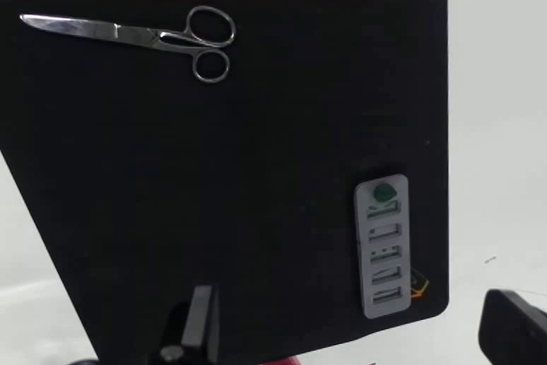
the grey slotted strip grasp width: 2 inches
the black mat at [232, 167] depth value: 16 inches
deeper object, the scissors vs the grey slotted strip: the grey slotted strip
